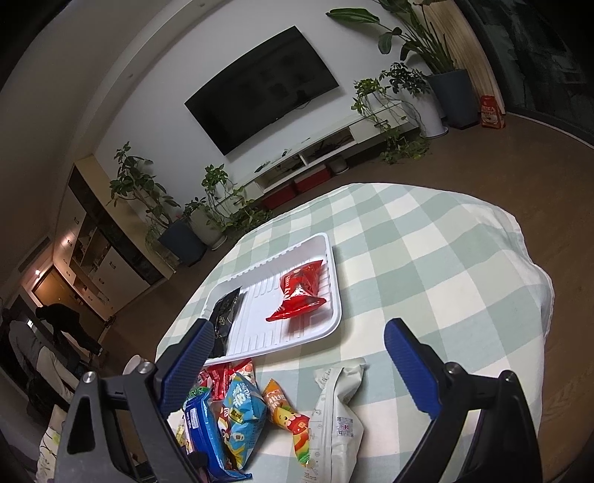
Question: Between the surface at column 375, row 347 and the tray @ column 323, row 331, what's the distance? (Unit: millimetres) Tell me briefly.
Answer: My estimate is 59 mm.

Question: which is nearer, the surface at column 209, row 368 or the surface at column 456, row 412
Tell me briefly.
Answer: The surface at column 456, row 412 is nearer the lens.

Question: Estimate depth: the white packet. (Unit: millimetres) Tell me briefly.
Answer: Depth: 136 mm.

